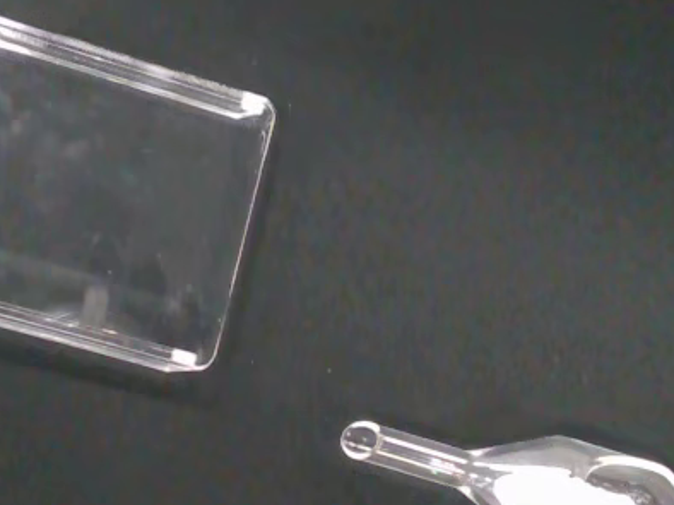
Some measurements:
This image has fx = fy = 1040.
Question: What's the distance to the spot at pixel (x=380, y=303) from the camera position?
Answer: 0.329 meters

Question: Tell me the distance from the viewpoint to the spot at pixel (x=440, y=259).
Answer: 0.340 meters

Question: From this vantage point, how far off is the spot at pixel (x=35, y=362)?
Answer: 0.293 meters

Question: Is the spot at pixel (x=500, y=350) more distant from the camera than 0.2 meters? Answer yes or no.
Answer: yes

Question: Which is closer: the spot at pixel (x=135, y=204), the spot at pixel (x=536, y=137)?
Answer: the spot at pixel (x=135, y=204)

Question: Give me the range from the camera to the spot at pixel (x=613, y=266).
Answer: 0.357 meters

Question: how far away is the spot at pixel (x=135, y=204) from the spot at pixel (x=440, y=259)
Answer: 0.099 meters

